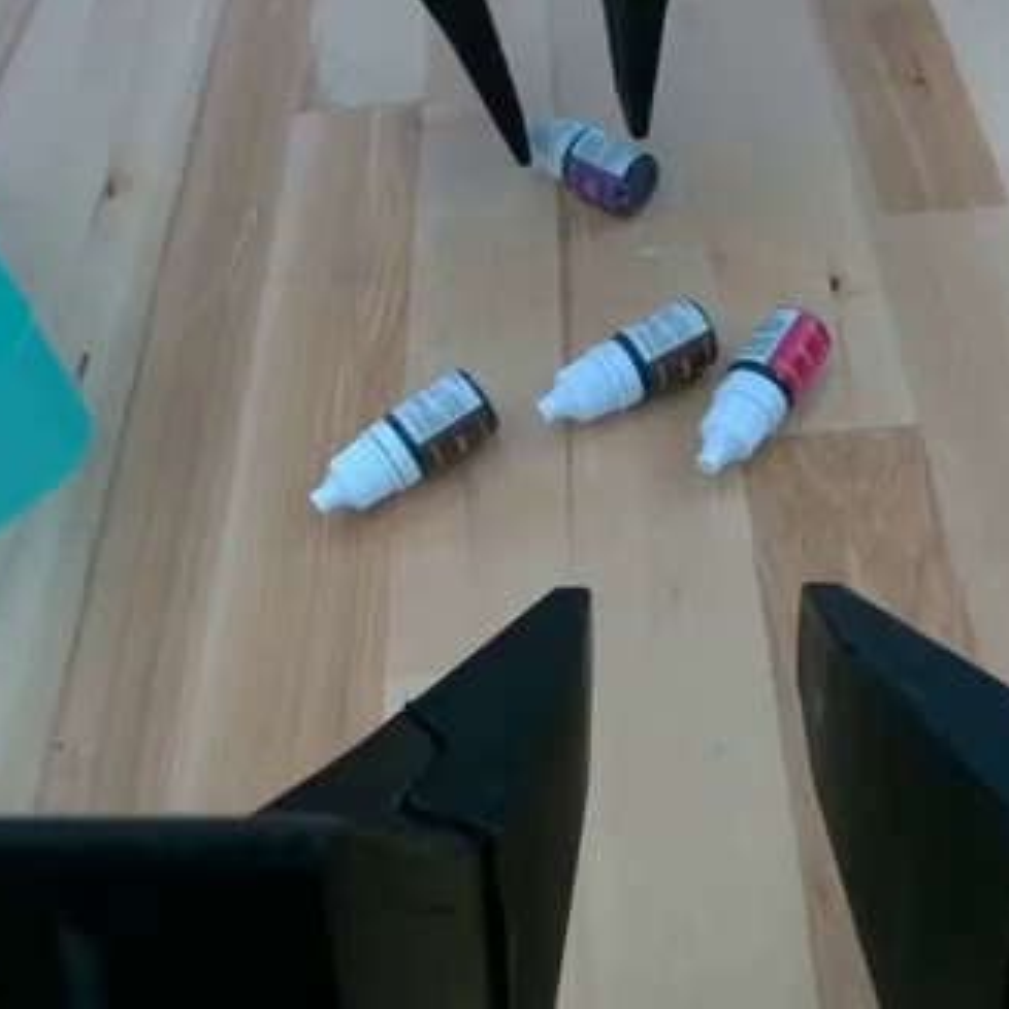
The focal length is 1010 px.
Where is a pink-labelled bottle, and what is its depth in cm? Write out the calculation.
Pixel: (772, 372)
Edges: (699, 468), (813, 317)
Span in the image = √((813 - 699)² + (468 - 317)²) = 189 px
Physical span ≈ 4.9 cm
Distance = focal length · physical span / span in the image = 1010 · 4.9 / 189 = 26.2 cm
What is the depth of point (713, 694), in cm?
22.1
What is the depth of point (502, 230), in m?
0.302
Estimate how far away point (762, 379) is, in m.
0.244
